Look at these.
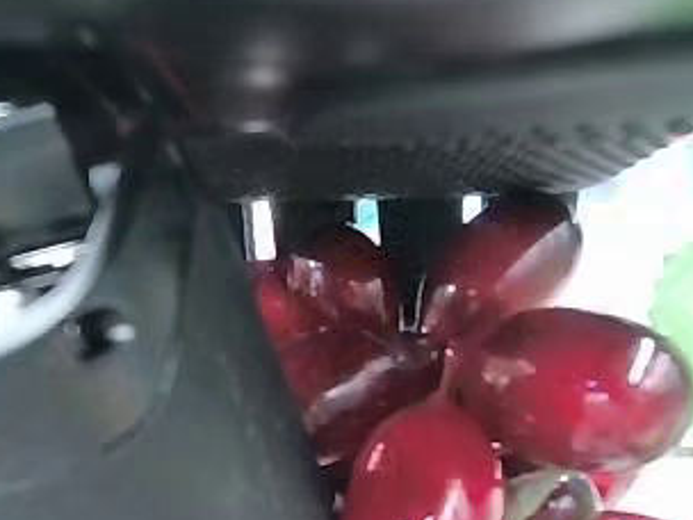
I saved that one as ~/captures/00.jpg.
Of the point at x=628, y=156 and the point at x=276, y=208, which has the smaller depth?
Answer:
point at x=628, y=156
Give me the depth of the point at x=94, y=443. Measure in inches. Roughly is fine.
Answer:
2
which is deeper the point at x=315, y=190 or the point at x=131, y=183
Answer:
point at x=315, y=190
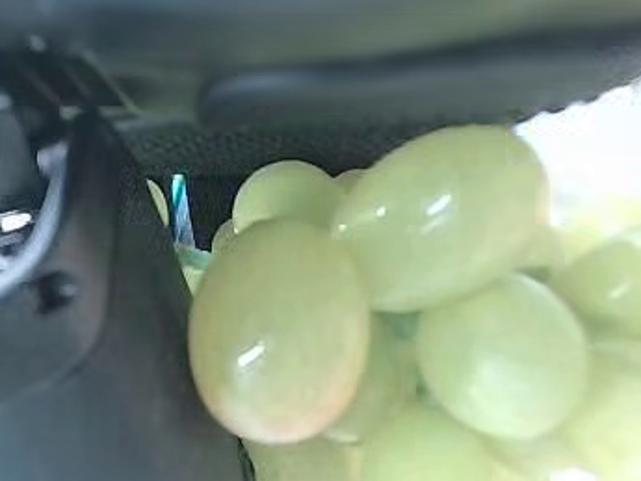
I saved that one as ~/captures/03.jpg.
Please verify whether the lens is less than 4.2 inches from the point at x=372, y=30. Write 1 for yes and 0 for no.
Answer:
1
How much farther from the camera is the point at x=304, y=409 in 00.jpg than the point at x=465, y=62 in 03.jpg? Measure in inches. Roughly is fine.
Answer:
1
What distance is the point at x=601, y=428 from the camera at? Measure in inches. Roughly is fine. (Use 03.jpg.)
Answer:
3
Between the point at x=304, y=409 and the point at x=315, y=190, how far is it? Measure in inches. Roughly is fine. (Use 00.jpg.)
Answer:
1
